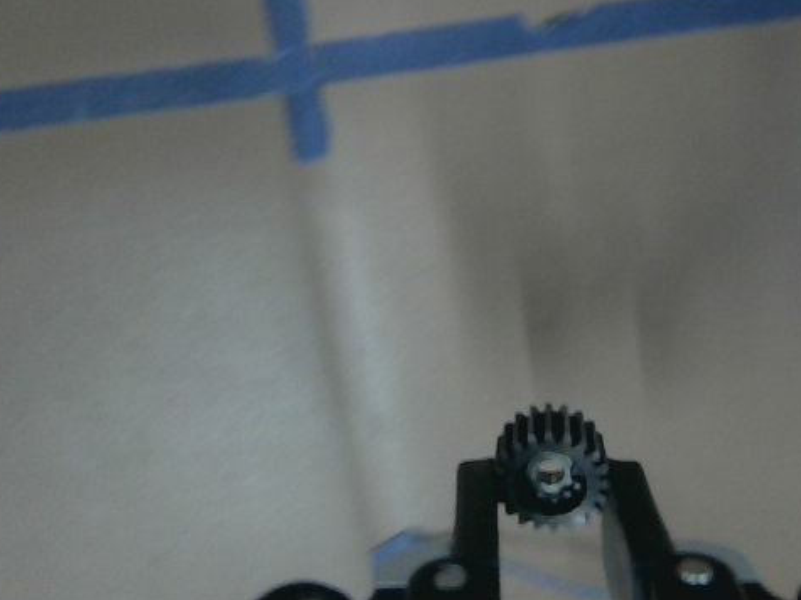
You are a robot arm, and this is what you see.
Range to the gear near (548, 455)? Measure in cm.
14.8
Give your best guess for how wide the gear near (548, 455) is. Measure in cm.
2.1
